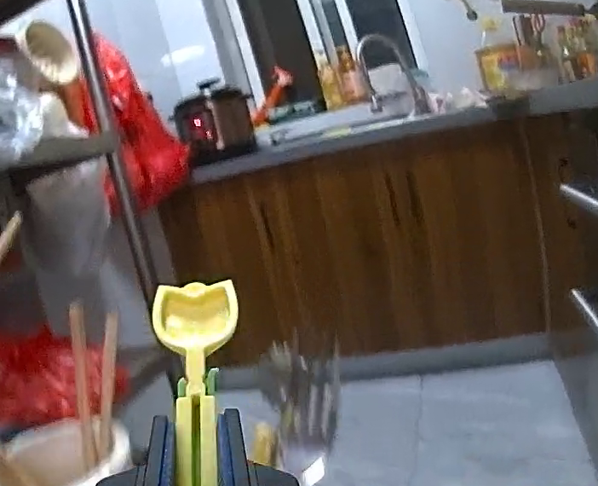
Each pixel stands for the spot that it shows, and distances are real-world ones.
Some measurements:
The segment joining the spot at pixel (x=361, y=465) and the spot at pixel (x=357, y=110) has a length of 52.2 inches.
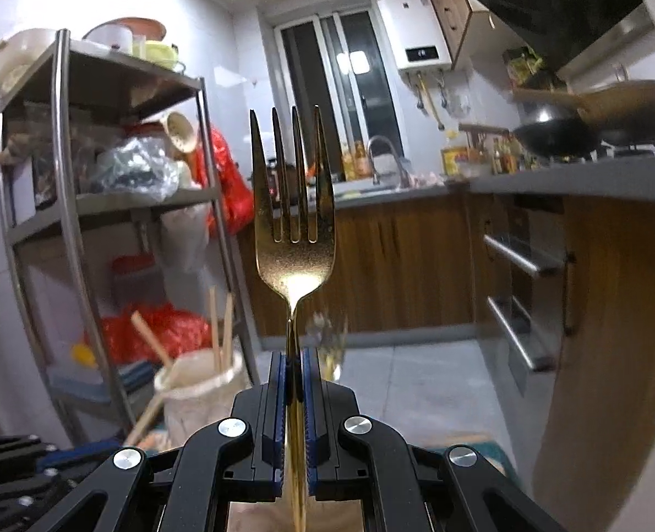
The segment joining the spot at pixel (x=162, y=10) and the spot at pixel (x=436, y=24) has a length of 61.7 inches.
